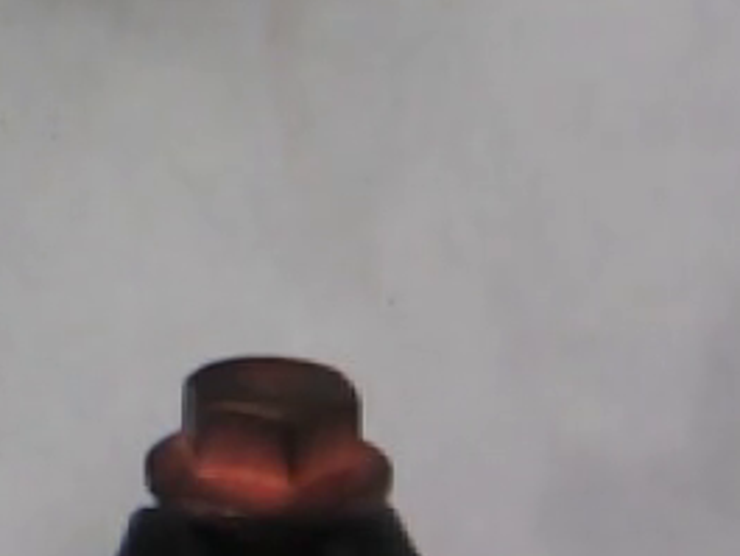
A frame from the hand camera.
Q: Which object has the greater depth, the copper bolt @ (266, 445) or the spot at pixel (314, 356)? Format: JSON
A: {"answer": "spot at pixel (314, 356)"}
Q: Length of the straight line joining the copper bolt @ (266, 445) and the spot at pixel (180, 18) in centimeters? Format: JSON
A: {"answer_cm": 25.0}
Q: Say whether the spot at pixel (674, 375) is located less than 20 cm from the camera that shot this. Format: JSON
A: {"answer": false}
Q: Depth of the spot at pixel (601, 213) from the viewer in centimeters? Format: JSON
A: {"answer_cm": 33.1}
